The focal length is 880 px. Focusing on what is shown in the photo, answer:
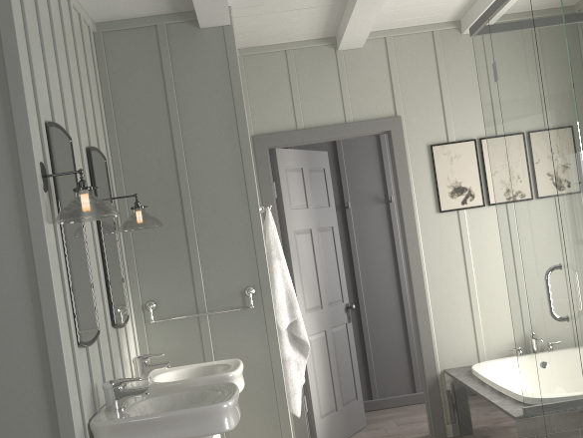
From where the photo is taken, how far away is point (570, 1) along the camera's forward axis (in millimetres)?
3074

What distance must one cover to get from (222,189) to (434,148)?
68.4 inches

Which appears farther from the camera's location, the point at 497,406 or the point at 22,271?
the point at 497,406

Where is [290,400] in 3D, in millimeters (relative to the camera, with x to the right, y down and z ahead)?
(-6, 1025, 4938)

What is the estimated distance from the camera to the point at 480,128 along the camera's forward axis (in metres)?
5.96

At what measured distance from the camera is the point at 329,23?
18.3ft

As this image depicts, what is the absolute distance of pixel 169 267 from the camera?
15.9 ft

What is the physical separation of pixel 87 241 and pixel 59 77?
70cm

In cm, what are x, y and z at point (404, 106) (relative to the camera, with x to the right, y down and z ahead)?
(76, -76, 595)

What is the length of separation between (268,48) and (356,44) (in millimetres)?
585

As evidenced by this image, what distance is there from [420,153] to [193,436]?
3.23 metres

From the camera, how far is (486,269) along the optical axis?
593 centimetres

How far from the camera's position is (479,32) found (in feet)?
13.6

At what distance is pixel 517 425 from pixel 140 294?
2100 millimetres

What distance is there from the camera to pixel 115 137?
4.84 meters

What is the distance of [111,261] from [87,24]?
1.32m

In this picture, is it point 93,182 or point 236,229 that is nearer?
point 93,182

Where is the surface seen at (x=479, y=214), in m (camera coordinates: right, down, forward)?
(1.28, -0.03, 5.94)

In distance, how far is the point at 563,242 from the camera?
133 inches

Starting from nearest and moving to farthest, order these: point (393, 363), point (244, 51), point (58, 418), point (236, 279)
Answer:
point (58, 418) < point (236, 279) < point (244, 51) < point (393, 363)

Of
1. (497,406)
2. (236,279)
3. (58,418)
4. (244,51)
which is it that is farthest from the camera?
(244,51)

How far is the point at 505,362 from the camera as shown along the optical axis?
18.7 feet

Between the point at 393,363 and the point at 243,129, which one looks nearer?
the point at 243,129
